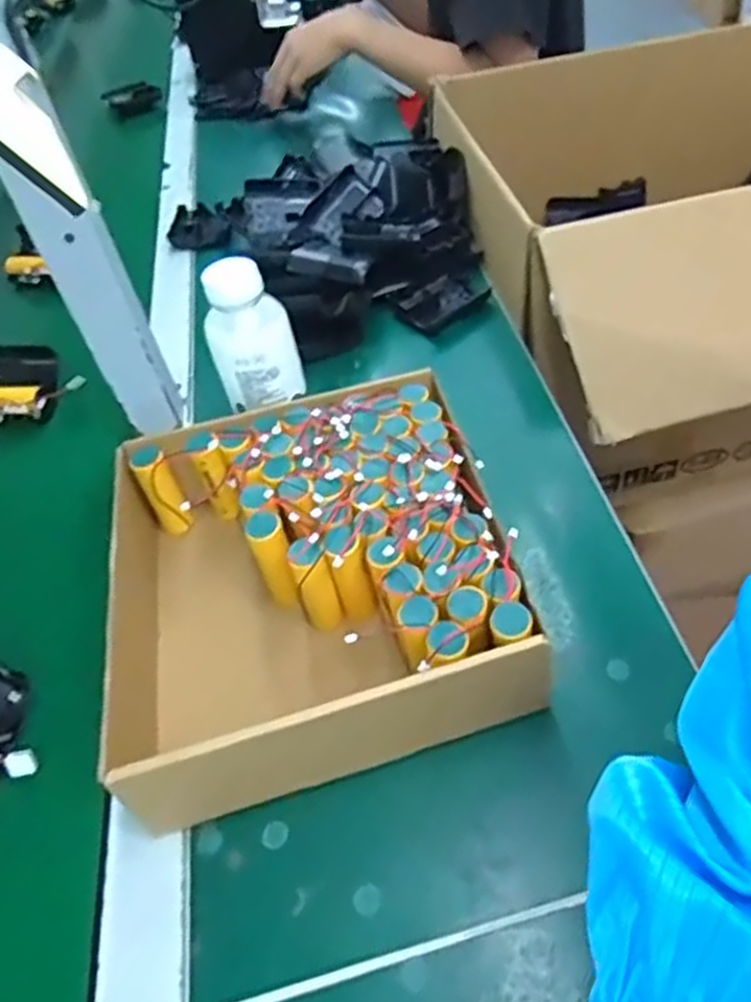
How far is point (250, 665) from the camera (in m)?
0.44
